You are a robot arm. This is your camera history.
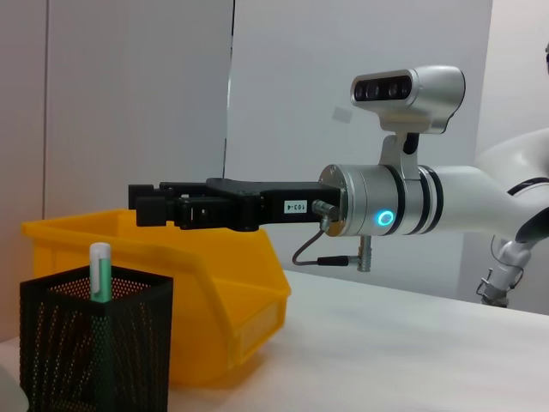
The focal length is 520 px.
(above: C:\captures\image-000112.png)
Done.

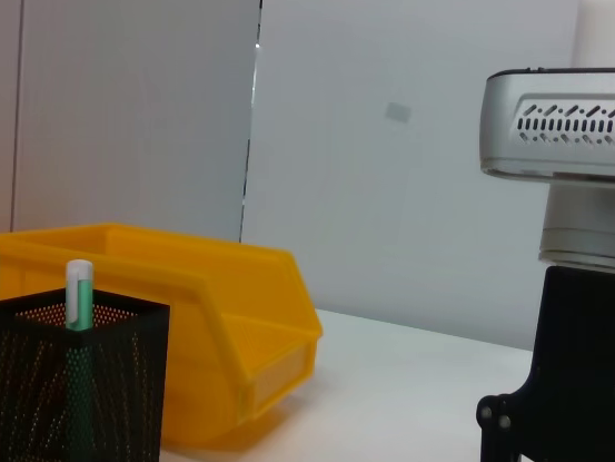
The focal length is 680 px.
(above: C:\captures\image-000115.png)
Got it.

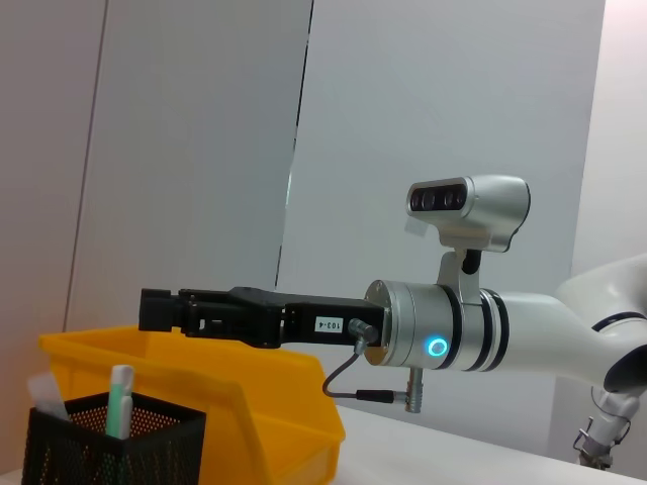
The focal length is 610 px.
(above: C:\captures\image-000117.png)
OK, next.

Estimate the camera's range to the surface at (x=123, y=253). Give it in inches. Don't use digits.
twenty-four inches
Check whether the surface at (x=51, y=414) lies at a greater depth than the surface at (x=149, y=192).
nope
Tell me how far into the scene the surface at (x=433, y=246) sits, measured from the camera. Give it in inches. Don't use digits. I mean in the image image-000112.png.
thirty-two inches
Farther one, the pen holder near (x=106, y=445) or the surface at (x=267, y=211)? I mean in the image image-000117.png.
the surface at (x=267, y=211)
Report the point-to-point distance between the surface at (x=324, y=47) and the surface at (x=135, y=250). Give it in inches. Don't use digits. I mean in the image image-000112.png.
twenty-one inches
